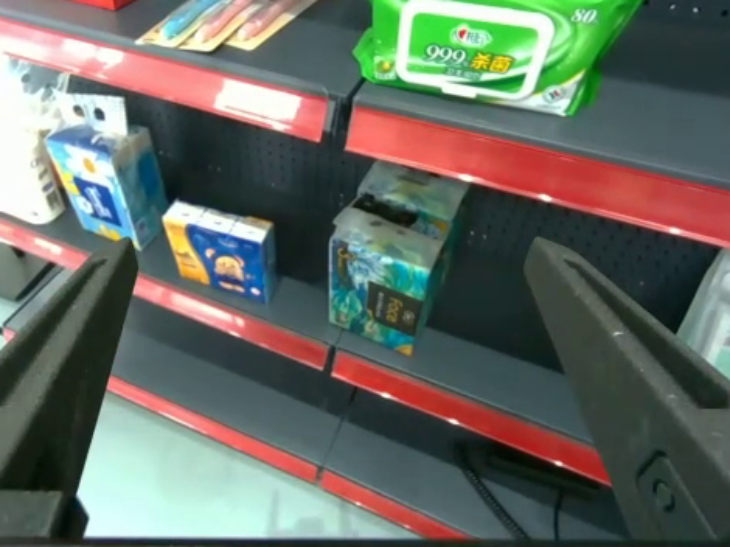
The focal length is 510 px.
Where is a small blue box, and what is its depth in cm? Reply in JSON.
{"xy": [104, 160], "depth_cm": 73.7}
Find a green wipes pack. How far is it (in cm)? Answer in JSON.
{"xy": [491, 44], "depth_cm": 39.1}
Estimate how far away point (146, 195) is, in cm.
82.2
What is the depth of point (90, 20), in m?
0.550
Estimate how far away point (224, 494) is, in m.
1.090
